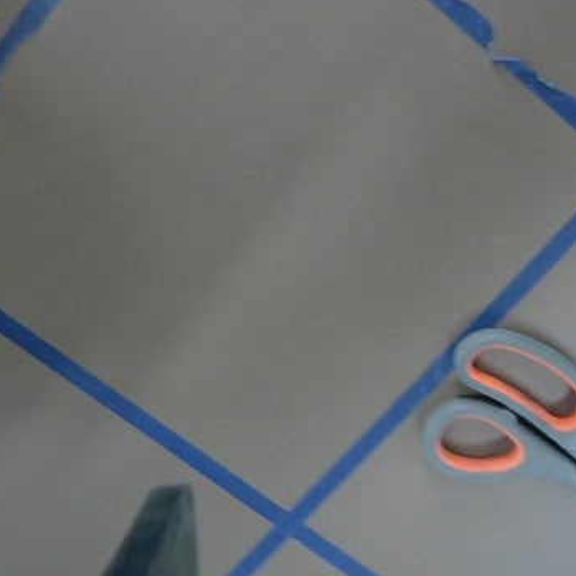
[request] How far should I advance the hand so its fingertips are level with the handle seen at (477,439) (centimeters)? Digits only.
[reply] 20
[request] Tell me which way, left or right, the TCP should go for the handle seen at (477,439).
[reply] right
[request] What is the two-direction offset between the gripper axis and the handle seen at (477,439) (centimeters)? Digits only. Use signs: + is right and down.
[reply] [4, 7]
